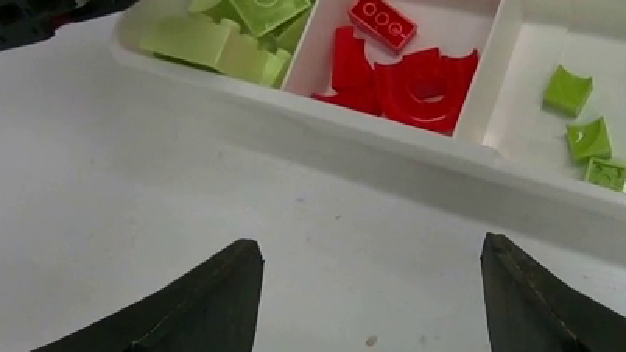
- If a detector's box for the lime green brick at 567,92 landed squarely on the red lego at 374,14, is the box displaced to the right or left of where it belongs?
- left
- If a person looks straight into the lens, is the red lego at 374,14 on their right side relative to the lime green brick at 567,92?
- yes
